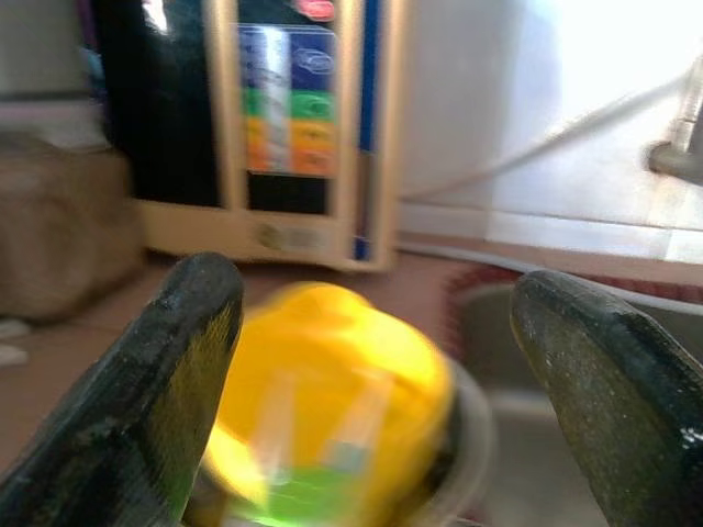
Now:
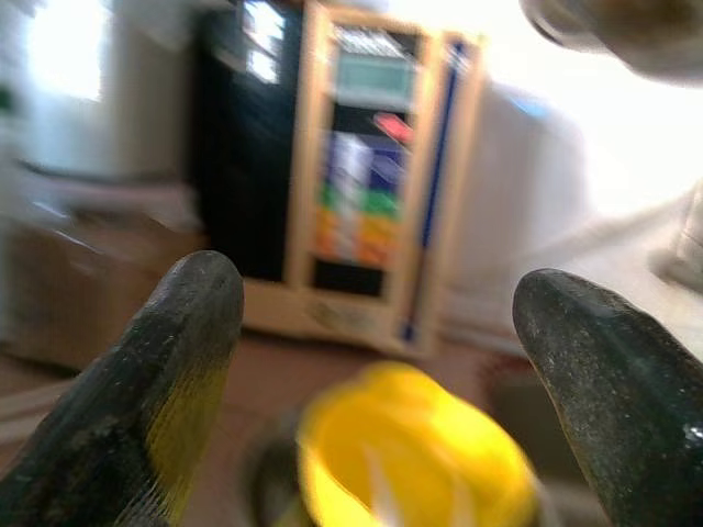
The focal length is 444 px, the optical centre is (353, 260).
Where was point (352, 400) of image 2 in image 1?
[264, 319]
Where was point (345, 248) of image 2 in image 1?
[279, 160]
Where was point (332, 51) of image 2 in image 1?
out of view
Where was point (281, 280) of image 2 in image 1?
[217, 203]
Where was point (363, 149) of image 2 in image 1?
[281, 39]
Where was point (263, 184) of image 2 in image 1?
[180, 95]
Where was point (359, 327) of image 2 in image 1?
[306, 246]
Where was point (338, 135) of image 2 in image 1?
[253, 27]
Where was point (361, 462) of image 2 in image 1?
[277, 384]
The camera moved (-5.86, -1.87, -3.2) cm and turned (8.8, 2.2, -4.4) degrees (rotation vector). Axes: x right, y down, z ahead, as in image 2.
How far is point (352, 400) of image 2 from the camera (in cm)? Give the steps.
Same point in image 1: (264, 319)
Lens distortion: small
Corrected for the turn = (264, 319) rotated by (-8.8, -2.2, 4.4) degrees = (236, 383)
Shift in x = 236 − 352 = -116 px
Pixels from centre = 236 − 353 = -117 px
Depth = (focal length × move right − pixels from centre × move ahead) ÷ shift = (444 × (-5.86) − (-117) × (-3.2)) ÷ (-116) = (-2601.84 − 374.4) ÷ (-116) = -2976.24 ÷ (-116) = 25.7 cm
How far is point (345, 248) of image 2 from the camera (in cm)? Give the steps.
Same point in image 1: (279, 160)
Lens distortion: small
Corrected for the turn = (279, 160) rotated by (-8.8, -2.2, 4.4) degrees = (268, 223)
Shift in x = 268 − 345 = -77 px
Pixels from centre = 268 − 353 = -85 px
Depth = (focal length × move right − pixels from centre × move ahead) ÷ shift = (444 × (-5.86) − (-85) × (-3.2)) ÷ (-77) = (-2601.84 − 272) ÷ (-77) = -2873.84 ÷ (-77) = 37.3 cm
